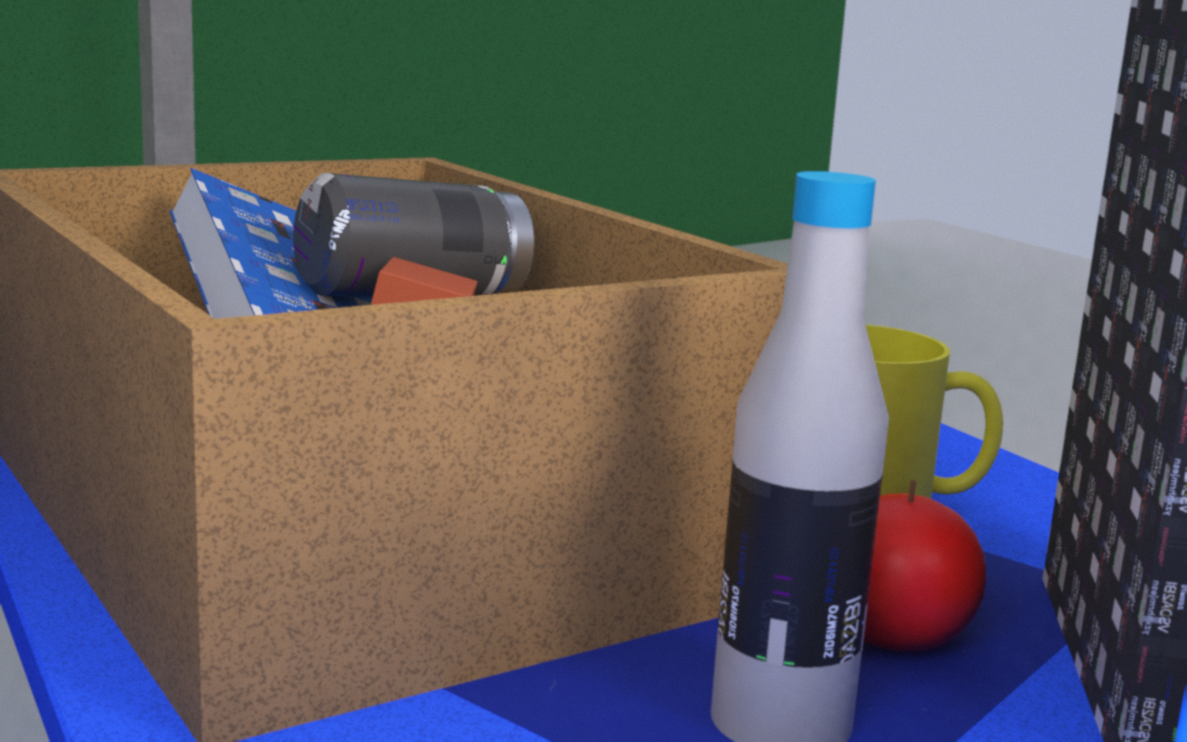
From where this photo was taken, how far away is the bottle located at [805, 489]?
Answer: 53.6 cm
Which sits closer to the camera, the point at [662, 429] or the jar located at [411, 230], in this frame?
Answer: the point at [662, 429]
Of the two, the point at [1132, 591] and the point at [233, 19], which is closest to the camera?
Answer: the point at [1132, 591]
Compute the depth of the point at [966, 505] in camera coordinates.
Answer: 85.7 cm
